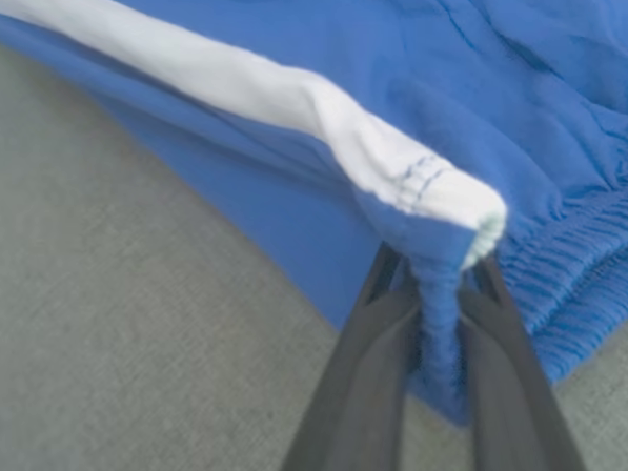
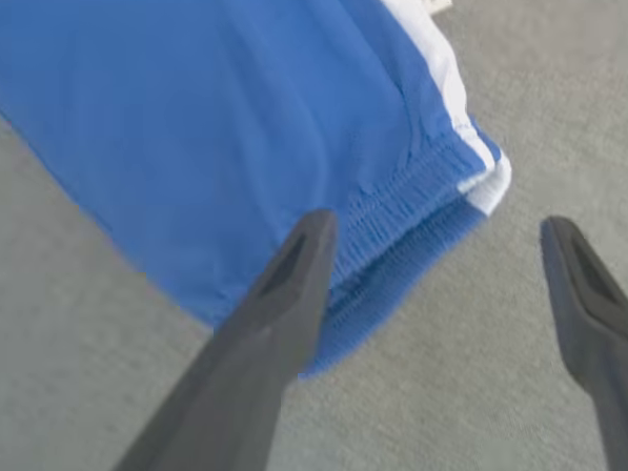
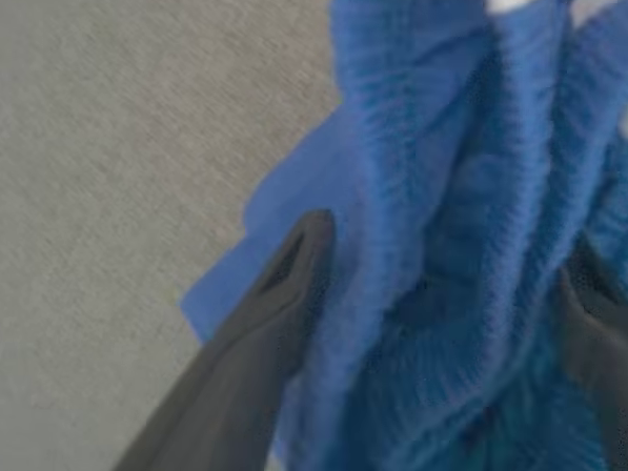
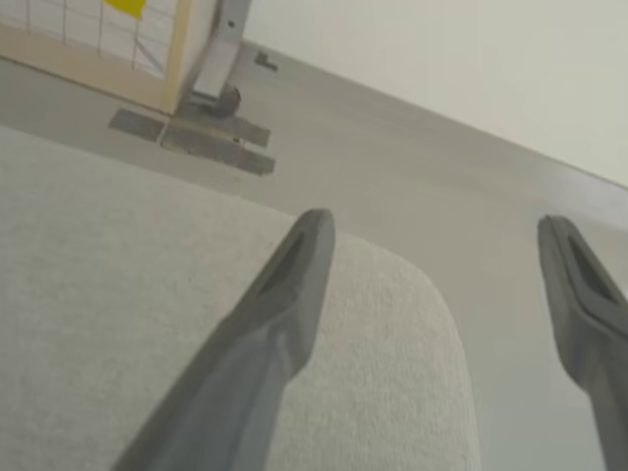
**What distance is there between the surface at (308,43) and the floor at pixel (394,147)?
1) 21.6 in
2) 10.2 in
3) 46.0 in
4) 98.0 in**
2)

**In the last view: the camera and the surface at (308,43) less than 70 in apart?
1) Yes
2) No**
1)

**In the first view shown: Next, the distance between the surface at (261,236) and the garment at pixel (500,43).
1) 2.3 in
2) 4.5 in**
2)

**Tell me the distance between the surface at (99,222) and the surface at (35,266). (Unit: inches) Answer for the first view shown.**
1.1 in

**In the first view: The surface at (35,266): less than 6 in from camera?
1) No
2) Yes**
1)

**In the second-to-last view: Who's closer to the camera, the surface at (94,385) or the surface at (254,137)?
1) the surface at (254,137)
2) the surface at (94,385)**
1)

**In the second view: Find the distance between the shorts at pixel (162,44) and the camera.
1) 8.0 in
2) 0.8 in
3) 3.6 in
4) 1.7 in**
1)

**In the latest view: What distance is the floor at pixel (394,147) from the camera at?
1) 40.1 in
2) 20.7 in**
1)

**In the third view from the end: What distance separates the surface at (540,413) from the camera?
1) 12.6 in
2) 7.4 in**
2)

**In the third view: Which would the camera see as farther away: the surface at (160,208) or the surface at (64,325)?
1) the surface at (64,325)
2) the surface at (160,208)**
1)

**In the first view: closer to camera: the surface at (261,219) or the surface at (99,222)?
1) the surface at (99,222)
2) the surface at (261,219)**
2)

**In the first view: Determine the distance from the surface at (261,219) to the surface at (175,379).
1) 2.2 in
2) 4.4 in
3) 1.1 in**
1)

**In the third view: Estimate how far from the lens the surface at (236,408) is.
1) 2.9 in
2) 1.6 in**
1)

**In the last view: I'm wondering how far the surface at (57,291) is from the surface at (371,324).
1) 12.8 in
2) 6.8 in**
2)

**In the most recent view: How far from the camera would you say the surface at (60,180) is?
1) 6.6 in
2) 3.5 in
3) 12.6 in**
3)

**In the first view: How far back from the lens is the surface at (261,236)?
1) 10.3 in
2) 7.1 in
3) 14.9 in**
2)

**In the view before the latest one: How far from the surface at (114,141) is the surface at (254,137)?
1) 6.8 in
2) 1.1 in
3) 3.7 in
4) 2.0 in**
4)

